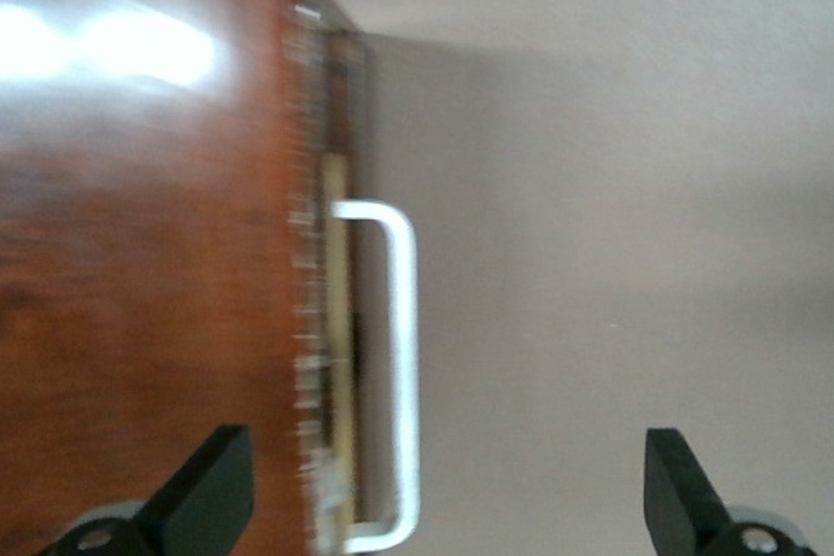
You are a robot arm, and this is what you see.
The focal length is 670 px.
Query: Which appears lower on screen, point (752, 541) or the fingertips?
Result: Point (752, 541)
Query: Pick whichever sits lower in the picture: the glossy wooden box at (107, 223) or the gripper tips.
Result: The gripper tips
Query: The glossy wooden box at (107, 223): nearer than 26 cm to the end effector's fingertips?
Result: Yep
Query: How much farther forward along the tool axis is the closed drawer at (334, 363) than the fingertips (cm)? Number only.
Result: 12.0
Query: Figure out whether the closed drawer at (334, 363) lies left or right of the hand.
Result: left
